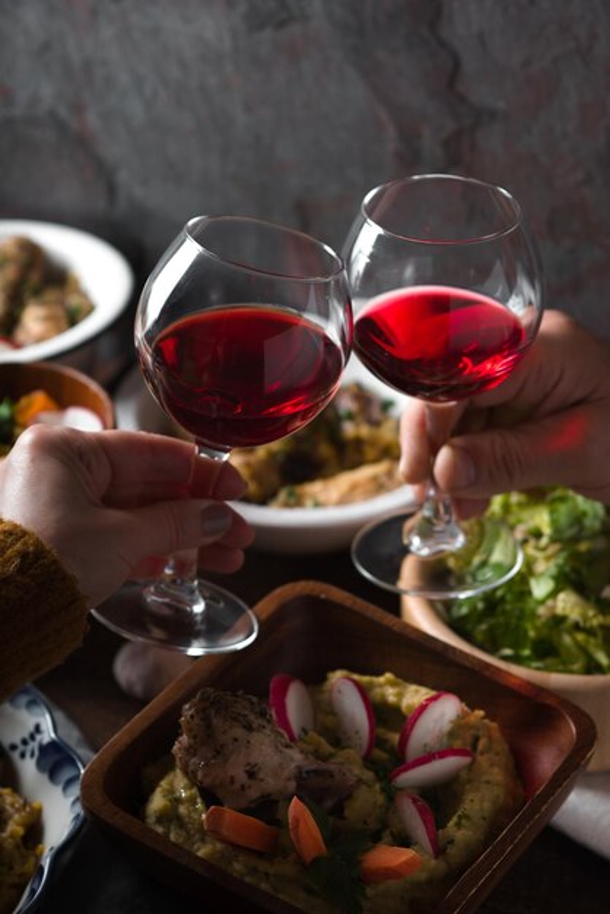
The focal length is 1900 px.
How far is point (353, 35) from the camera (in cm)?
117.6
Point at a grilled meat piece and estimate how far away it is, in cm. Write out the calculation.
Location: (250, 755)
Edges: (180, 722), (346, 796)
Size in pixels = √((346 − 180)² + (796 − 722)²) = 182 px
Physical size ≈ 7.2 cm
Distance = focal length × physical size / size in pixels = 1900 × 7.2 / 182 = 75.2 cm
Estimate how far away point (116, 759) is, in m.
0.757
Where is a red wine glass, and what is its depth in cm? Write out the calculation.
Location: (231, 387)
Edges: (174, 646), (266, 225)
Size in pixels = √((266 − 174)² + (646 − 225)²) = 431 px
Physical size ≈ 16.9 cm
Distance = focal length × physical size / size in pixels = 1900 × 16.9 / 431 = 74.5 cm
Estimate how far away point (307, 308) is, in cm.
73.6
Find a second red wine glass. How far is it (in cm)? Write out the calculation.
Location: (441, 351)
Edges: (438, 596), (444, 175)
Size in pixels = √((444 − 438)² + (596 − 175)²) = 421 px
Physical size ≈ 18.5 cm
Distance = focal length × physical size / size in pixels = 1900 × 18.5 / 421 = 83.5 cm
